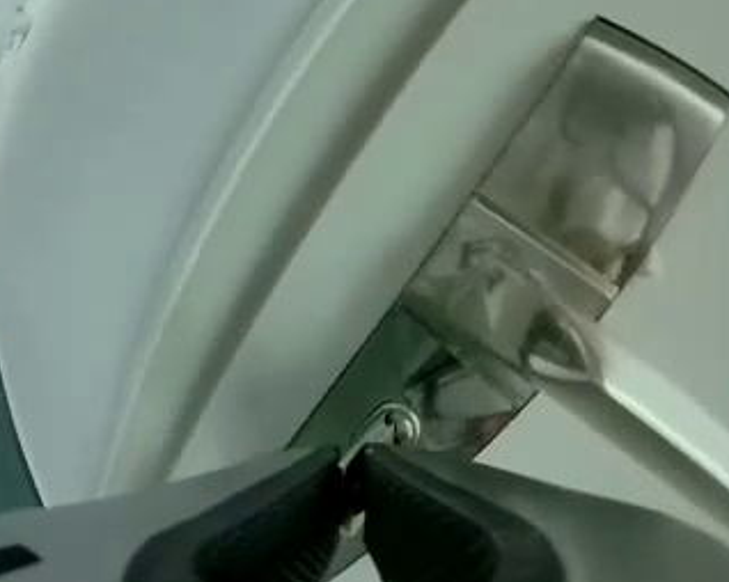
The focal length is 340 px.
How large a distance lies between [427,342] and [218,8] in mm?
384

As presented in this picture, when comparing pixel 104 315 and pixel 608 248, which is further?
pixel 104 315

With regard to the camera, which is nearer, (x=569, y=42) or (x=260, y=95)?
(x=569, y=42)

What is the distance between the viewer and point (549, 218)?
0.12 m

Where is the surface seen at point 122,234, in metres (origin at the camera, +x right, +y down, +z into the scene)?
(-0.261, -0.059, 0.322)

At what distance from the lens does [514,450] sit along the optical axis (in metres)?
0.13

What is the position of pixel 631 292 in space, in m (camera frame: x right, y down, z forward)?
(0.102, 0.001, 0.115)

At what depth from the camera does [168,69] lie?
1.006ft

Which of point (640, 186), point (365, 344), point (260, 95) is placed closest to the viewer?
point (640, 186)

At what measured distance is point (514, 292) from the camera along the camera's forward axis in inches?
4.97

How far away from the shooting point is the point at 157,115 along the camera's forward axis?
0.31m

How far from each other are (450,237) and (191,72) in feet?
1.05

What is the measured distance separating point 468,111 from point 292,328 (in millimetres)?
130

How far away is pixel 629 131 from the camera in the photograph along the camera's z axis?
0.347 feet

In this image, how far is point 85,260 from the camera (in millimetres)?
369

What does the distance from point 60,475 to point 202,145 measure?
2.006ft

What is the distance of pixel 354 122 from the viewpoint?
17.8 centimetres

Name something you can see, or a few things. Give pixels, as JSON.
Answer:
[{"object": "handle", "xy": [688, 441]}]
